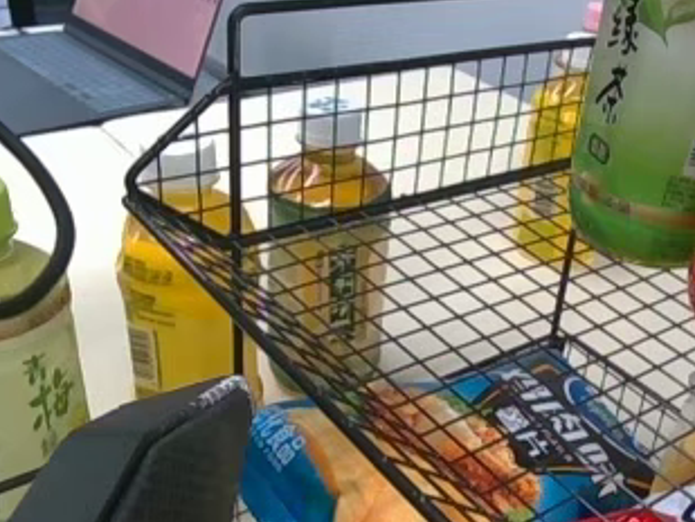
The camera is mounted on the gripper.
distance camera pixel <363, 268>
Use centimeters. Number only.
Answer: 43.5
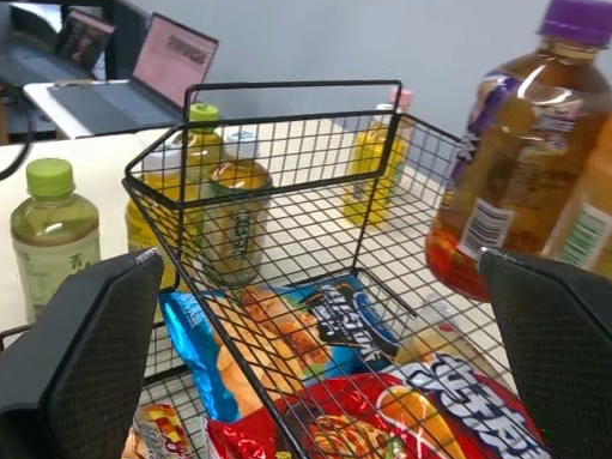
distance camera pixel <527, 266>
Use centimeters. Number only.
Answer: 8.8
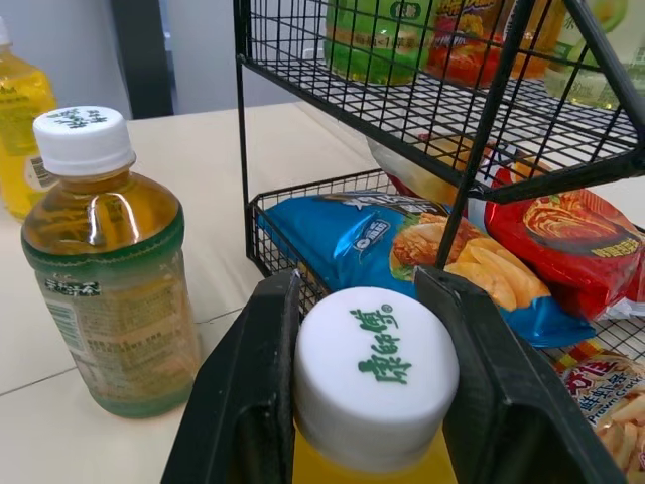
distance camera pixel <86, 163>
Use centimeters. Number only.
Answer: 13.9
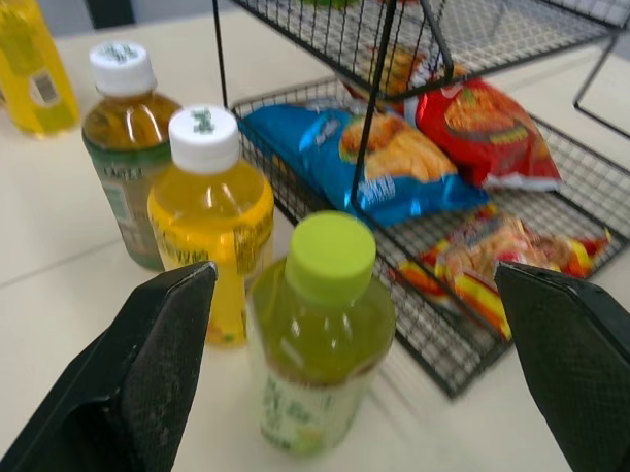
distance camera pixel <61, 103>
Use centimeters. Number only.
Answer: 38.9
